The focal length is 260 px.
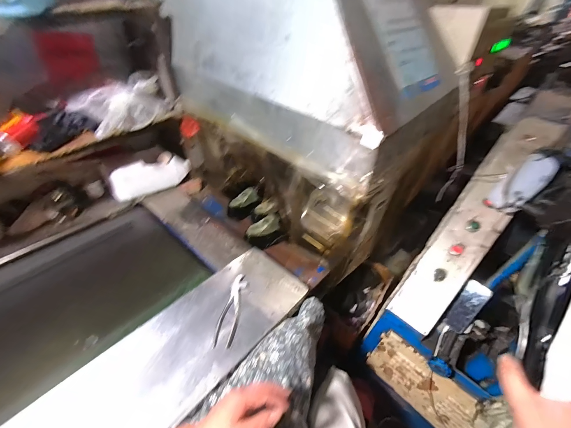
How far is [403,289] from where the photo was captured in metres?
0.823

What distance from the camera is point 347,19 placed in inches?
19.00

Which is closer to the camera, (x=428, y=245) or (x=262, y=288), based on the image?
(x=262, y=288)

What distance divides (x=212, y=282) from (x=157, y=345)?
18.3 cm

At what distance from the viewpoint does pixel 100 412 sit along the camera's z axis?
1.684ft

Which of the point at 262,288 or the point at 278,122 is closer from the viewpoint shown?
the point at 278,122

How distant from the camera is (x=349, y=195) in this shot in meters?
0.620

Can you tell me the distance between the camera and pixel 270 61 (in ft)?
2.041

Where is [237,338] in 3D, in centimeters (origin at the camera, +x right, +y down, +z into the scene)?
(-11.2, 29.0, 60.7)

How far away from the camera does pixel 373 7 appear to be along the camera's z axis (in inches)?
21.12

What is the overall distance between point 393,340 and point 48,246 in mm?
1154

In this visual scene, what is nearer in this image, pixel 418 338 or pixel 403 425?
pixel 418 338

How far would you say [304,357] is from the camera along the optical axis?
22.06 inches

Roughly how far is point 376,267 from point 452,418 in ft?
1.876

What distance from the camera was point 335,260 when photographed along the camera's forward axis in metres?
0.879

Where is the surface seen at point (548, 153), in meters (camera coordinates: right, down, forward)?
(0.693, -0.159, 0.687)

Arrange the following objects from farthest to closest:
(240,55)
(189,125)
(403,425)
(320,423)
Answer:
(403,425) > (189,125) > (240,55) > (320,423)

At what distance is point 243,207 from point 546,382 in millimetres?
867

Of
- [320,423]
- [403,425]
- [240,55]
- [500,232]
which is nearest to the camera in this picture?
[320,423]

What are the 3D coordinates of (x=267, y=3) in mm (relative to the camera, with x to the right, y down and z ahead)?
(-41, -476, 590)

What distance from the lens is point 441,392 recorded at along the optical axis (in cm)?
81.5

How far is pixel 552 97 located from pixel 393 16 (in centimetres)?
82.9

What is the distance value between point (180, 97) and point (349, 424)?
1.016m
